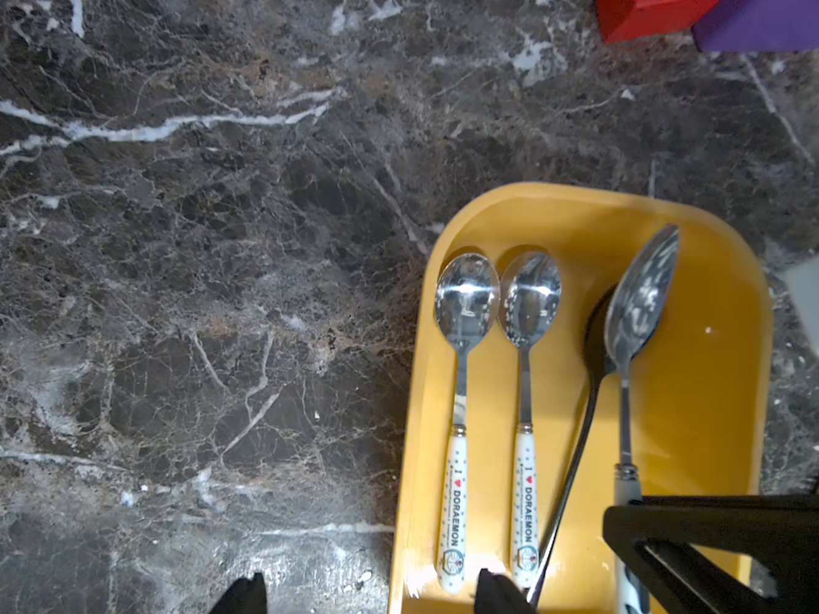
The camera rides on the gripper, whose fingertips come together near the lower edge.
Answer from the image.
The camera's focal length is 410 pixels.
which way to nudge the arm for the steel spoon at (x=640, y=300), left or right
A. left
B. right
B
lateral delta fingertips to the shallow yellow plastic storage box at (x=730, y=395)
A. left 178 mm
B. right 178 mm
B
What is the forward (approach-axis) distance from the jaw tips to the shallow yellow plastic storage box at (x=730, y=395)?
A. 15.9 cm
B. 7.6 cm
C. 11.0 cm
C
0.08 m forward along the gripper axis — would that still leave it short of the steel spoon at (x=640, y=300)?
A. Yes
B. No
A
